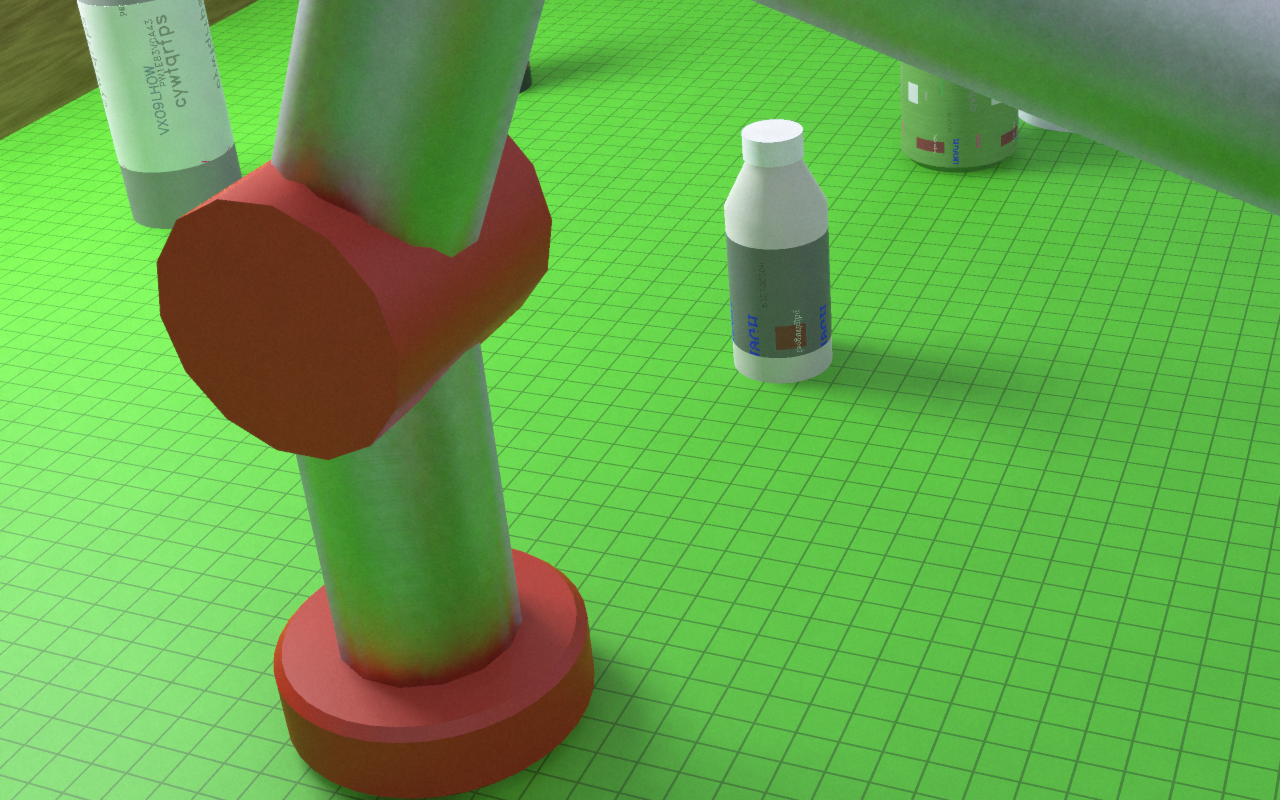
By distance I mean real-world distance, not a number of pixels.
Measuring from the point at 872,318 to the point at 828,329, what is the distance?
6.0 centimetres

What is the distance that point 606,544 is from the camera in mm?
759

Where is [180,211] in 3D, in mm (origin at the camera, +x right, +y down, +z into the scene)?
(-300, -123, 1104)

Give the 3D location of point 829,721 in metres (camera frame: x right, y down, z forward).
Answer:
(0.072, 0.123, 0.645)

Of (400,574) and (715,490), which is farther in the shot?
(715,490)

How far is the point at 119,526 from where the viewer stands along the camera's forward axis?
0.806 meters

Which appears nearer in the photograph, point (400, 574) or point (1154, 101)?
point (1154, 101)

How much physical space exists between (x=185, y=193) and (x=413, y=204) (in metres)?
0.623

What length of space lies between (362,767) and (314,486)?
0.107 meters

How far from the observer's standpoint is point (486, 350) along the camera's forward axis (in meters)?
0.927

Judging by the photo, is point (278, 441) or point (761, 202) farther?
point (761, 202)

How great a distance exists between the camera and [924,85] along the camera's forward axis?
1.056m

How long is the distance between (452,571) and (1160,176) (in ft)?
2.042

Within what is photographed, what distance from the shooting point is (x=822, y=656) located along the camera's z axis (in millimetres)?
679

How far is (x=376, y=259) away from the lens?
0.521 m

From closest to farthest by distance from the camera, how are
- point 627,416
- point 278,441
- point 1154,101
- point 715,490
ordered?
point 1154,101
point 278,441
point 715,490
point 627,416

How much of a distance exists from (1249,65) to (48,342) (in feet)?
2.572

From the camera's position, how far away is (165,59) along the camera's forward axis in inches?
41.57

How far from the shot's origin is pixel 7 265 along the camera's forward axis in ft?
3.548

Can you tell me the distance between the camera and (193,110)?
3.541 ft

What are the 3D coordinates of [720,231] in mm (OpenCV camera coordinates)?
(49, -103, 1035)

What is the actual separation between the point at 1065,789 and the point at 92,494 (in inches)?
19.25

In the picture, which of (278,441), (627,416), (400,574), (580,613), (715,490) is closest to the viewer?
(278,441)
